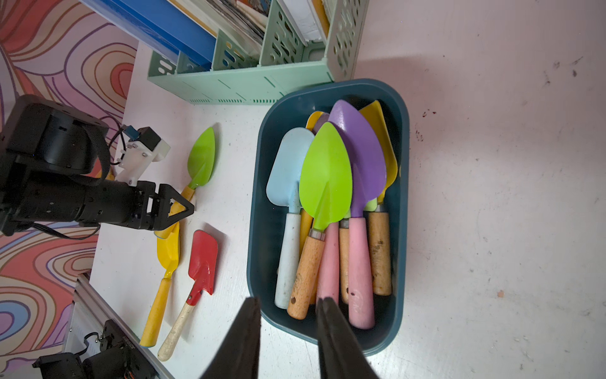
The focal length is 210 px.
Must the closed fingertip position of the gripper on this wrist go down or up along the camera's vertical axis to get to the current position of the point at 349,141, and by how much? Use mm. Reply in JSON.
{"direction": "up", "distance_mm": 98}

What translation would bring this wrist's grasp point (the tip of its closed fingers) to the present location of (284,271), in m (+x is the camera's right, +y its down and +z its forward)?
(-0.011, 0.040, 0.155)

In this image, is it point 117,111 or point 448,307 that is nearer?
point 448,307

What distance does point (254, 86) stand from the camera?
0.950 ft

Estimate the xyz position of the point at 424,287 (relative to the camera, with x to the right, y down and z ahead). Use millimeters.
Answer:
(140, 97, 225)

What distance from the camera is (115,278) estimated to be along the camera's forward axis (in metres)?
0.51

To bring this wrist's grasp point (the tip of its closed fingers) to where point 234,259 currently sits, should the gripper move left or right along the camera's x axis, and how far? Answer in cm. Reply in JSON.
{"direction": "left", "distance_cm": 9.6}

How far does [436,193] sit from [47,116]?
40.8 cm

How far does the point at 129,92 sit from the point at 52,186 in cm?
44.1

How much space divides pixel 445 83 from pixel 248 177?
11.14 inches

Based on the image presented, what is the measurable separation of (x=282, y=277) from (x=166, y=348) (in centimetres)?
26.0

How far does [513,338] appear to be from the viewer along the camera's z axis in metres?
0.19

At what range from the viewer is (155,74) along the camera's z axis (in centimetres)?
36.7

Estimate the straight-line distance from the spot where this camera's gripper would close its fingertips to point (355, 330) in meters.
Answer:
0.16

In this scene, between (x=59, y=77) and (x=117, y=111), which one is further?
(x=117, y=111)

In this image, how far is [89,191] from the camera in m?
0.27

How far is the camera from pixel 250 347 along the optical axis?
0.07m

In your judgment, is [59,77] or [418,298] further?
[59,77]

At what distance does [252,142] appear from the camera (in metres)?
0.35

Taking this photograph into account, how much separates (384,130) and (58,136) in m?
0.34

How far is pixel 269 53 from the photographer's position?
0.25 m

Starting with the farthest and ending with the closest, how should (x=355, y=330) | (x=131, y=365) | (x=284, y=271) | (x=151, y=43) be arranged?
(x=131, y=365), (x=151, y=43), (x=284, y=271), (x=355, y=330)

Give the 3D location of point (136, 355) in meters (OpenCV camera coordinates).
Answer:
(-0.315, 0.313, 0.426)

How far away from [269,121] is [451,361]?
30.6cm

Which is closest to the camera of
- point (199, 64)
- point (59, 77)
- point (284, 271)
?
point (284, 271)

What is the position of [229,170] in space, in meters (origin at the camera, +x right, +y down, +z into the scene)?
(-0.112, -0.030, 0.372)

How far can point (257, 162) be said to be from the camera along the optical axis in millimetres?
261
